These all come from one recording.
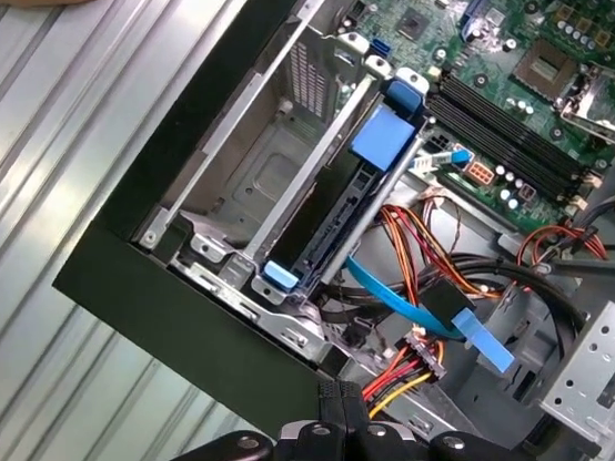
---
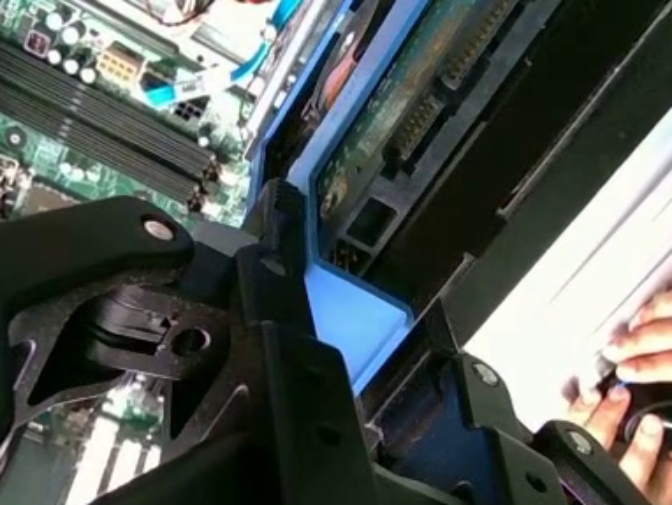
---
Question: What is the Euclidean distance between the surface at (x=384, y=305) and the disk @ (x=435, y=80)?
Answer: 4.1 cm

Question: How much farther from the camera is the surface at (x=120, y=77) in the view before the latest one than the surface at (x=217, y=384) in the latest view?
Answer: 28.2 cm

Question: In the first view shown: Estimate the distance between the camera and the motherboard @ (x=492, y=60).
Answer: 36.2 cm

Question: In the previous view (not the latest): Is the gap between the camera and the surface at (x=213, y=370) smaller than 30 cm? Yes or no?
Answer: yes

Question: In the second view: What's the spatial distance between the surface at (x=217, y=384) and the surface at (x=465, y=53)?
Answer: 6.8 cm

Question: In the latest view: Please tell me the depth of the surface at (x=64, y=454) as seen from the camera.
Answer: 42.6 cm

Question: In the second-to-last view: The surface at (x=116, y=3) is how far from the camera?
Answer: 38.6 cm

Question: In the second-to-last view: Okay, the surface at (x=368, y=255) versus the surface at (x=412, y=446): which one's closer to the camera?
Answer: the surface at (x=412, y=446)

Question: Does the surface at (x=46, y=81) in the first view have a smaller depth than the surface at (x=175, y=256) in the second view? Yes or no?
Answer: no

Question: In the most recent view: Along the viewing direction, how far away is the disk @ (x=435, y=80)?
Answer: 12.3 cm

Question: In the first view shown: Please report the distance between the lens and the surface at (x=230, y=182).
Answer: 37.4 cm

